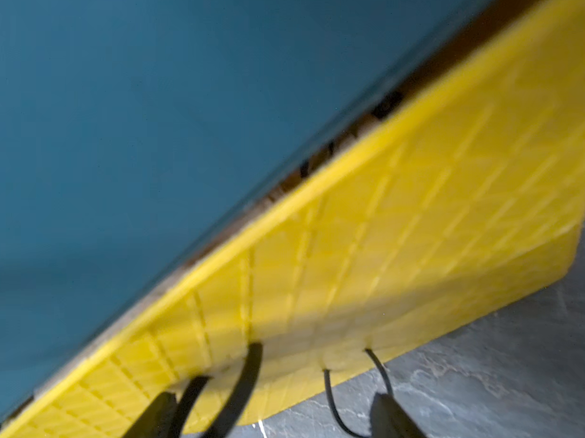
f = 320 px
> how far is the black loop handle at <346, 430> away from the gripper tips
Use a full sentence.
The gap between the jaw tips and the black loop handle at <346, 430> is about 9.1 cm.
